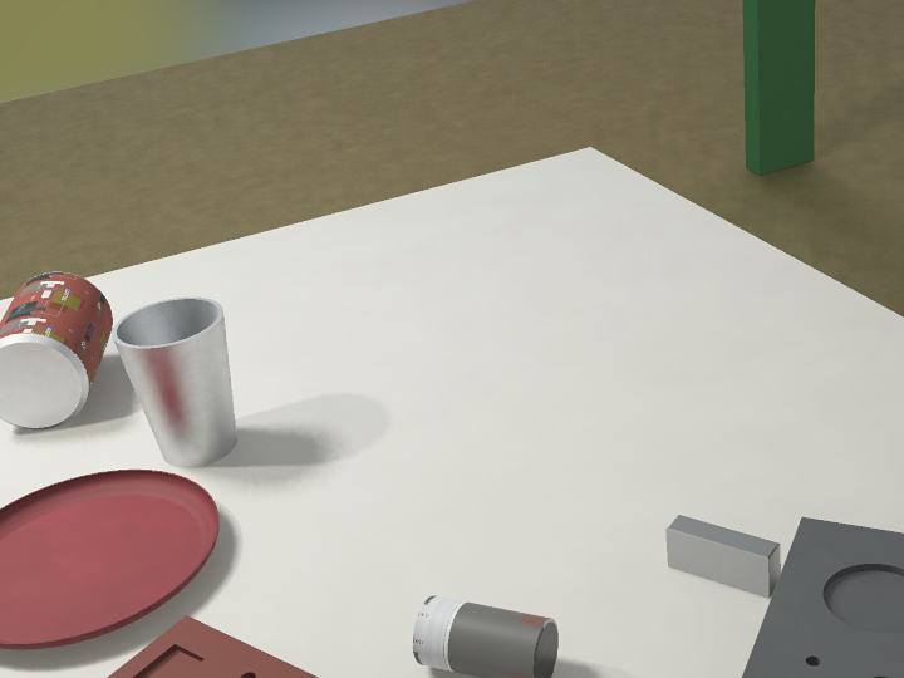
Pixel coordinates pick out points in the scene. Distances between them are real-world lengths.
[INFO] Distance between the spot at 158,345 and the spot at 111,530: 11 cm
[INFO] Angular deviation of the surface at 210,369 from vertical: 6 deg
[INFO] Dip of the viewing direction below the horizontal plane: 27 deg
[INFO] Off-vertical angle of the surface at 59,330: 51 deg
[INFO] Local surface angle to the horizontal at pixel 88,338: 73 deg
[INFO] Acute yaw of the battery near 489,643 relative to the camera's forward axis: 62 deg
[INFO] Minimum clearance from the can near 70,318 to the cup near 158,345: 6 cm
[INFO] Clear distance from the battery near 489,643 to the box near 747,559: 8 cm
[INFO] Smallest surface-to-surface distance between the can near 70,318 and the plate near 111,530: 9 cm
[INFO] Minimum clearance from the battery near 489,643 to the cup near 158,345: 23 cm
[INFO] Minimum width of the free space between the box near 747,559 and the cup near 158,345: 30 cm
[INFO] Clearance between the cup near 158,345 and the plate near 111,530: 2 cm
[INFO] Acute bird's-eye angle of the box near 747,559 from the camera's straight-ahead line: 50 deg
